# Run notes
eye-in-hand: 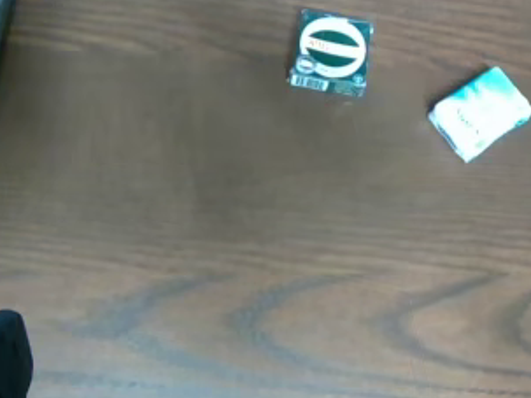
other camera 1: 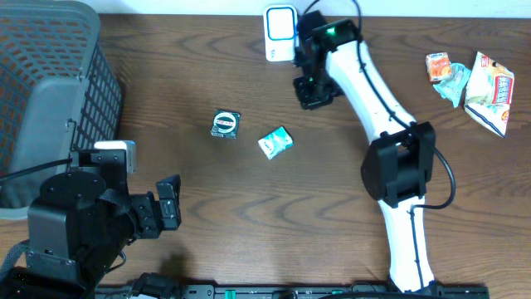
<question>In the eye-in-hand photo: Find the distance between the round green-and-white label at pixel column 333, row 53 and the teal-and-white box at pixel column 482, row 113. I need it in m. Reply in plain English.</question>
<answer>From the round green-and-white label at pixel column 333, row 53 to the teal-and-white box at pixel column 482, row 113 it is 0.134m.</answer>
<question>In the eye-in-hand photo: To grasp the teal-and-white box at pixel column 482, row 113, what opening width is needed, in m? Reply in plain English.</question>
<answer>The physical width of the teal-and-white box at pixel column 482, row 113 comes out to 0.074m.</answer>
